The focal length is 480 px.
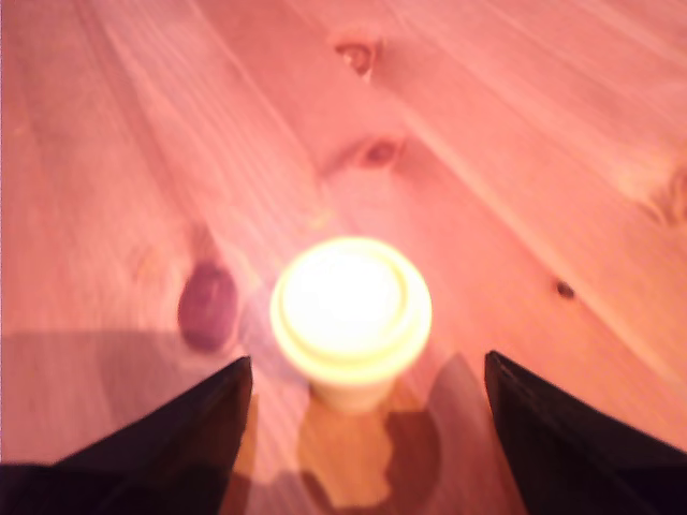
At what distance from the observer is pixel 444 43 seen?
24.5cm

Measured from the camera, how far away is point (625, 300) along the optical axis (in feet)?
0.51

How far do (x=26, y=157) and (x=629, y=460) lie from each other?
22.7cm

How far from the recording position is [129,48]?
9.67 inches

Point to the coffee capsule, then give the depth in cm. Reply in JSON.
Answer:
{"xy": [350, 306], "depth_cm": 10.5}

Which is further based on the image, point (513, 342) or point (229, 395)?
point (513, 342)

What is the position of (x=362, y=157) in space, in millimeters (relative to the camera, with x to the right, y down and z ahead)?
(6, -43, 198)

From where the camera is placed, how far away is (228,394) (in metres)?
0.11

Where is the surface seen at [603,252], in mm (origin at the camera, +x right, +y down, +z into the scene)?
(89, -3, 168)

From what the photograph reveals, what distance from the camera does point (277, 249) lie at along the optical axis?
170mm

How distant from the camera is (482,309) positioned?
155 mm

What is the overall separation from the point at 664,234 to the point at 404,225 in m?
0.09

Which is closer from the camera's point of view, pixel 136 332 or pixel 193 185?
pixel 136 332

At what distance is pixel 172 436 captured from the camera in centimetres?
8.7

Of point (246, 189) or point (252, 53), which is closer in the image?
point (246, 189)

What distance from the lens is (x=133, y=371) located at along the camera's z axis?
0.474 ft

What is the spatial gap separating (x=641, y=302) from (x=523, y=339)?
0.04 meters

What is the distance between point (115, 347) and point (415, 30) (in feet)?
0.69
